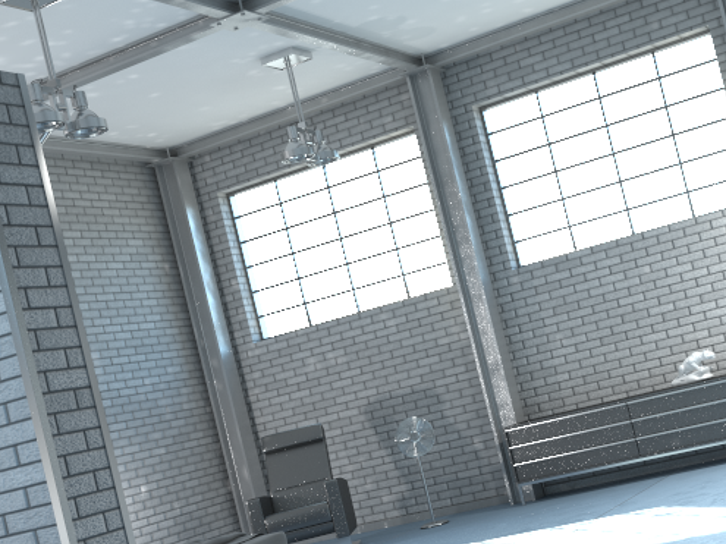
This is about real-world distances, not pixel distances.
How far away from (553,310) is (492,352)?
65 cm

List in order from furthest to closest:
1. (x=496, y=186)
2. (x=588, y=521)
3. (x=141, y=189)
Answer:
(x=141, y=189) > (x=496, y=186) > (x=588, y=521)

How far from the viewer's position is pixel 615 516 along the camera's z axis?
848 centimetres

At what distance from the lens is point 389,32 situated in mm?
10631

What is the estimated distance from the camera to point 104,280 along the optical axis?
11941mm

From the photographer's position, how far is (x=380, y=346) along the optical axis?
12.1 meters

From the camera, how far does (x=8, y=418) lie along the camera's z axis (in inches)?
176

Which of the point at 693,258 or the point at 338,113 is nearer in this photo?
the point at 693,258

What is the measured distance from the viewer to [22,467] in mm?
4436

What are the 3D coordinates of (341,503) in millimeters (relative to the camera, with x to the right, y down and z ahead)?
(-177, 1863, 10459)

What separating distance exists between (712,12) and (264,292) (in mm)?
5052

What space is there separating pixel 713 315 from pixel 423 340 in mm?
2707

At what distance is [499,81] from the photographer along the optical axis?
37.6 feet

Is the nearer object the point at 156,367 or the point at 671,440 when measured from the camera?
the point at 671,440

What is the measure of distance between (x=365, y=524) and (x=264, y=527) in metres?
1.90

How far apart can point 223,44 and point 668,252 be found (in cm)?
395

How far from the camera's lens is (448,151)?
37.3ft

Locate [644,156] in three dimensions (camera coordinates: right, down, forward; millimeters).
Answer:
(2407, -997, 11024)

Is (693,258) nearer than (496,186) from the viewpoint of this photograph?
Yes

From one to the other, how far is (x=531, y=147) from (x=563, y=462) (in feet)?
9.30

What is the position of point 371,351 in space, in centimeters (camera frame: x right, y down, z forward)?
(8, 74, 1212)

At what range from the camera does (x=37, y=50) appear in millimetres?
9270

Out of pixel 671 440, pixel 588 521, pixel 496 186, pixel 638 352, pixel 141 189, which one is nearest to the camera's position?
pixel 588 521
